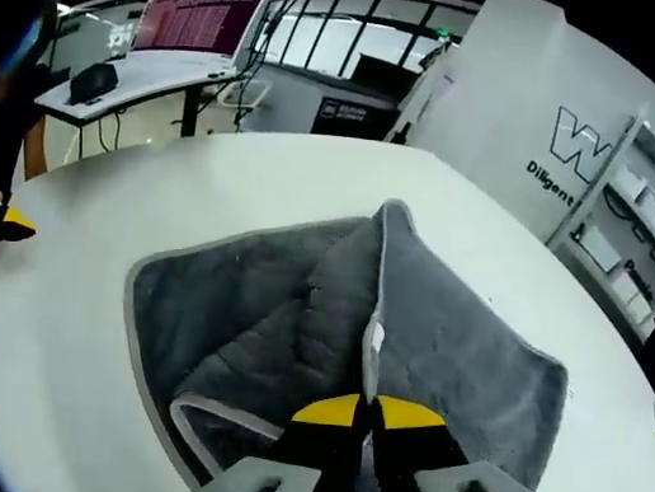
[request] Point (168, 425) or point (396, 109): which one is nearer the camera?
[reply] point (168, 425)
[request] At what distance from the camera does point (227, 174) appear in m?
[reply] 0.35
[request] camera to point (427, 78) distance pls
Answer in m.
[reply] 1.88
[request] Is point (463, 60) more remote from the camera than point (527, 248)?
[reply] yes
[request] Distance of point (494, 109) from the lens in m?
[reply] 1.84
